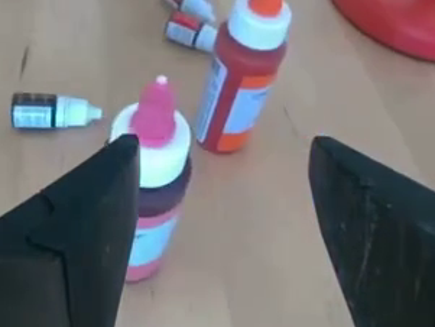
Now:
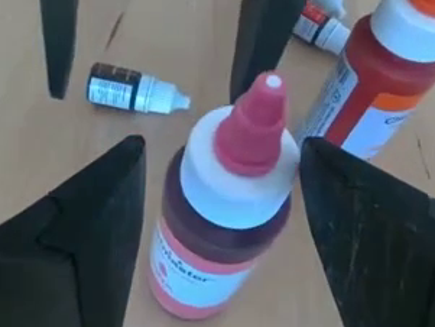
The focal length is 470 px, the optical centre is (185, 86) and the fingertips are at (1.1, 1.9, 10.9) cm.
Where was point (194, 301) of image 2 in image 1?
[138, 260]
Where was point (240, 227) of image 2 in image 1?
[155, 186]
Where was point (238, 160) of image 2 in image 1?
[147, 137]
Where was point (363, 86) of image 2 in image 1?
[232, 74]
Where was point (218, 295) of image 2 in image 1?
[155, 250]
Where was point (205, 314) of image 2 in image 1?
[148, 272]
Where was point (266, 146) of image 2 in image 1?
[164, 124]
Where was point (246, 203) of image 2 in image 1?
[157, 167]
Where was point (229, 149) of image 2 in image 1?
[140, 131]
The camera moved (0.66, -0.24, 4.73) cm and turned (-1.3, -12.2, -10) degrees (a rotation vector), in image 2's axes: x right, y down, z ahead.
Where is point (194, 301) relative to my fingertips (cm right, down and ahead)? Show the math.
In image 1: (138, 260)
Lens distortion: small
Without the rotation = (138, 260) rotated by (1.3, 12.2, 10) degrees = (210, 245)
Disparity in y = 245 - 301 = -56 px
Pixels from centre = 245 - 86 = 159 px
Depth = (focal length * move down - pixels from centre * move ahead) / disparity = (470 * (-0.24) - 159 * 4.73) / (-56) = (-112.8 - 752.07) / (-56) = -864.87 / (-56) = 15.4 cm
Right of the camera = (x - centre x) * depth / focal length = (194 - 185) * 15.4 / 470 = 0.3 cm
Down from the camera = (y - centre y) * depth / focal length = (301 - 86) * 15.4 / 470 = 7.0 cm
Offset = (right, down, depth) - fingertips = (0.3, 7.0, 15.4) - (1.1, 1.9, 10.9) = (-0.8, 5.1, 4.5) cm
Would closing now pinch that exact spot? no
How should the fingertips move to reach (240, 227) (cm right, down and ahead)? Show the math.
In image 1: (155, 186)
Lens distortion: small
Without the rotation = (155, 186) rotated by (1.3, 12.2, 10) degrees = (239, 177)
Disparity in y = 177 - 227 = -50 px
Pixels from centre = 177 - 86 = 91 px
Depth = (focal length * move down - pixels from centre * move ahead) / disparity = (470 * (-0.24) - 91 * 4.73) / (-50) = (-112.8 - 430.43) / (-50) = -543.23 / (-50) = 10.9 cm
Right of the camera = (x - centre x) * depth / focal length = (240 - 185) * 10.9 / 470 = 1.3 cm
Down from the camera = (y - centre y) * depth / focal length = (227 - 86) * 10.9 / 470 = 3.3 cm
Offset = (right, down, depth) - fingertips = (1.3, 3.3, 10.9) - (1.1, 1.9, 10.9) = (0.2, 1.4, 0.0) cm
Would closing now pinch that exact spot? maybe
